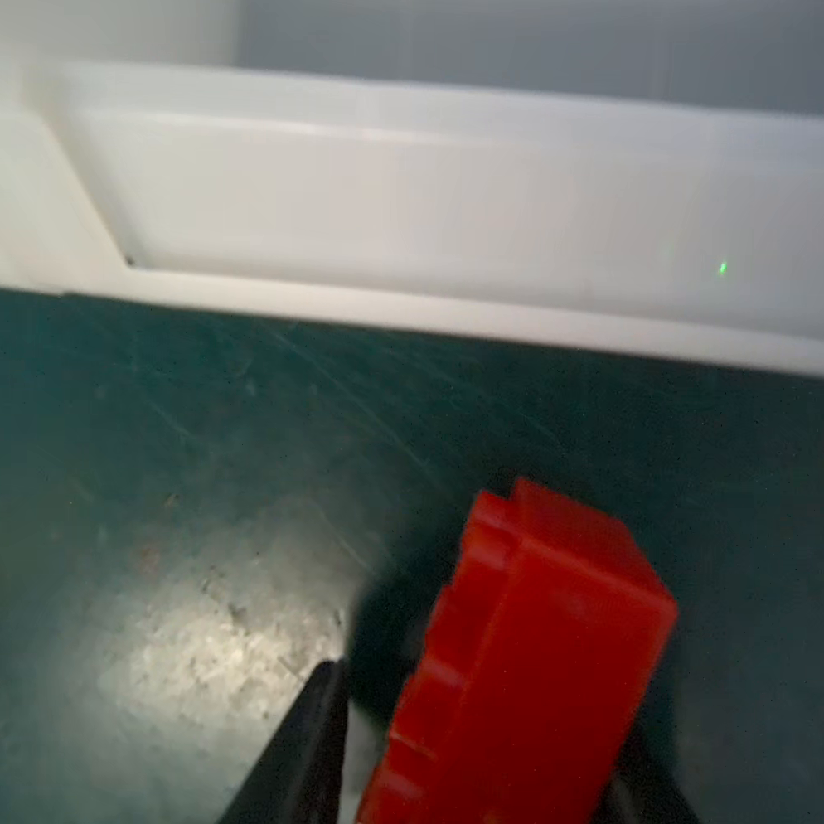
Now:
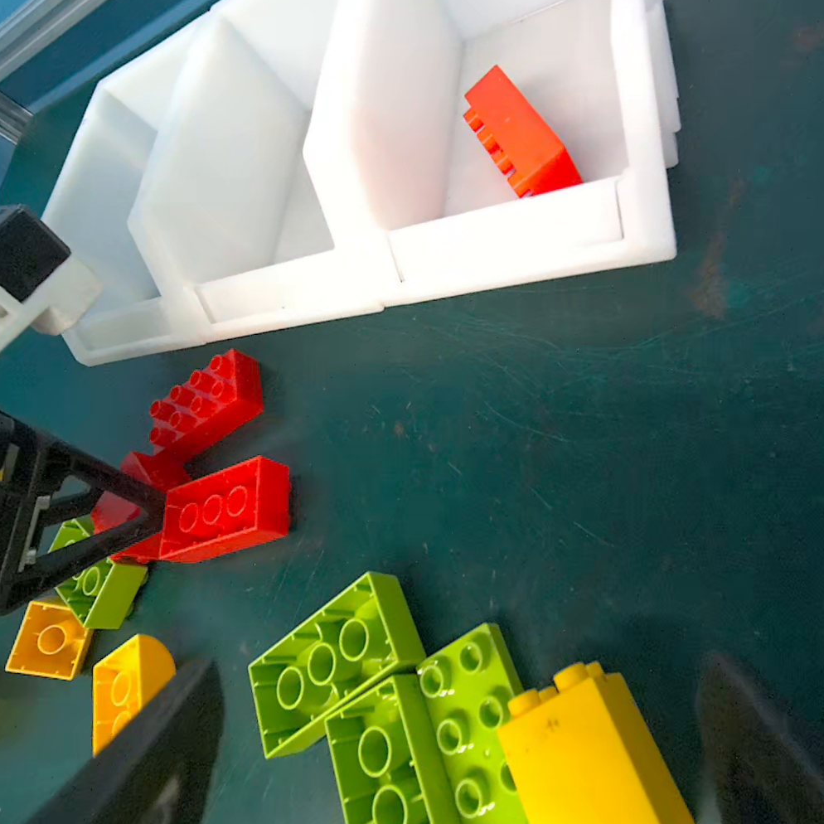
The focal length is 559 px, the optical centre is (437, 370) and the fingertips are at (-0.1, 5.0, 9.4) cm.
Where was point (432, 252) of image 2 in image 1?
[229, 185]
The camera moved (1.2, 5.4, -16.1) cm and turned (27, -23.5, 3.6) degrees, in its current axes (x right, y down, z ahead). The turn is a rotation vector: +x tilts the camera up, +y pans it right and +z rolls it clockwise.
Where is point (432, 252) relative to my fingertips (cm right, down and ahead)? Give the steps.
Match in image 1: (229, 185)
Lens distortion: small
Without the rotation = (229, 185) rotated by (-27, 23.5, -3.6) degrees = (472, 467)
Shift in y = 467 - 252 = 215 px
Pixels from centre = 467 - 370 = 97 px
Depth = (focal length * move down - pixels from centre * move ahead) / shift = (559 * 5.4 - 97 * (-16.1)) / 215 = (3018.6 - (-1561.7)) / 215 = 4580.3 / 215 = 21.3 cm
Right of the camera ~ -0.2 cm
Down from the camera ~ -4.2 cm
From the fingertips = (right, down, depth) - fingertips = (-0.2, -4.2, 21.3) - (-0.1, 5.0, 9.4) = (-0.1, -9.2, 11.9) cm
Would the fingertips close on that exact spot? no
